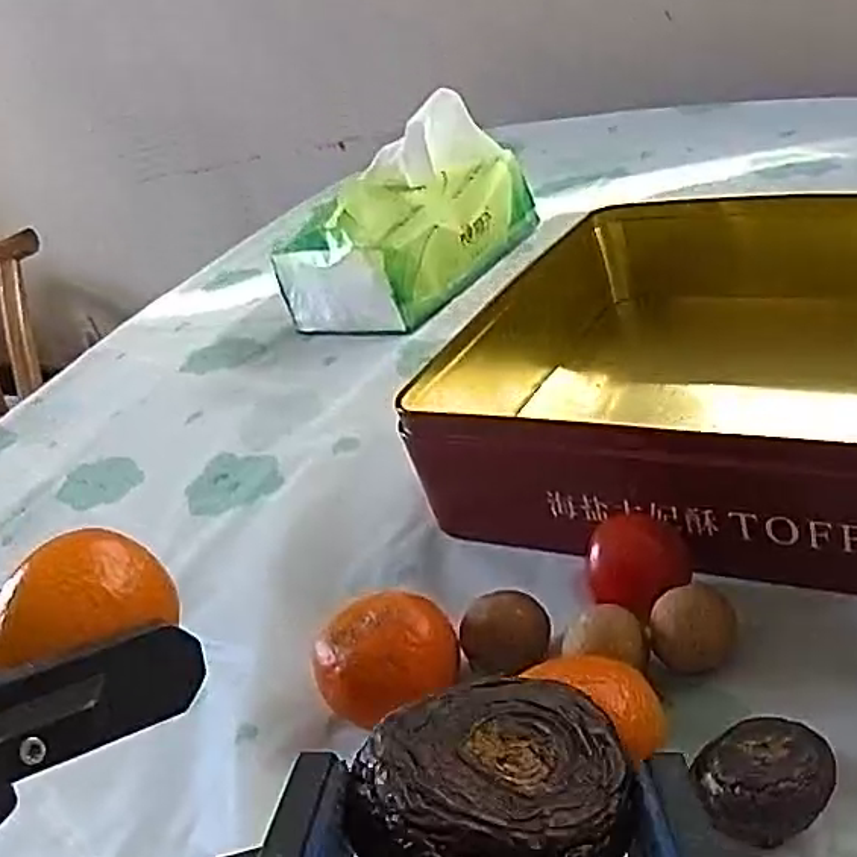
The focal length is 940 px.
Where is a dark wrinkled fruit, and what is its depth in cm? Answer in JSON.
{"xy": [490, 813], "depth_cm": 10.8}
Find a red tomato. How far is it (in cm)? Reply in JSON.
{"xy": [633, 554], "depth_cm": 25.9}
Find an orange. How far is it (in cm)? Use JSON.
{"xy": [85, 587], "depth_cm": 16.5}
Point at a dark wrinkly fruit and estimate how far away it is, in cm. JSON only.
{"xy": [768, 772], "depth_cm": 19.1}
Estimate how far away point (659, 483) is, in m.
0.264
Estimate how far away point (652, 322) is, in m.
0.410
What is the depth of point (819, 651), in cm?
24.1
